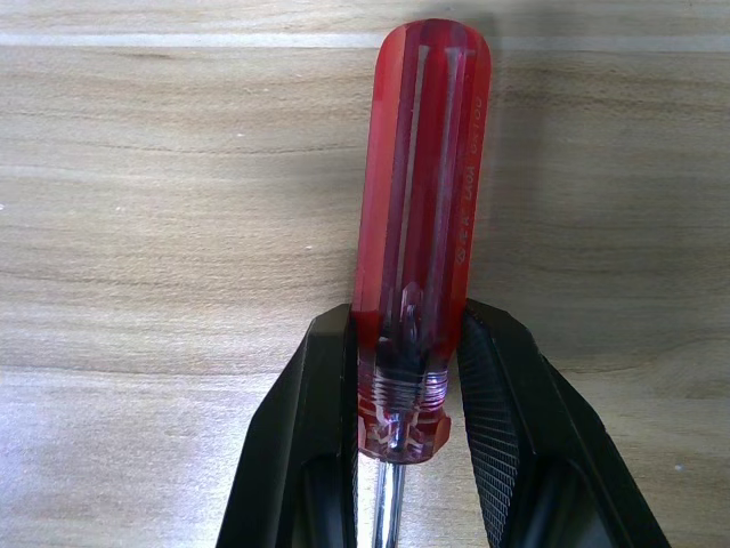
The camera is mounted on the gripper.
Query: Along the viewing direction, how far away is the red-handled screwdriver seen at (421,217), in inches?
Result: 3.3 in or so.
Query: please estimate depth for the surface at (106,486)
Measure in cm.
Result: Close to 11.5 cm.
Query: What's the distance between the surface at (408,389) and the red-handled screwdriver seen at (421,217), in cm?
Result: Straight line: 3.4 cm.
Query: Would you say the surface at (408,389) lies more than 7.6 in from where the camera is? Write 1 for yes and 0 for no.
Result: 0
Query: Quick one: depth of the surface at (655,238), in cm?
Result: Depth: 10.1 cm.
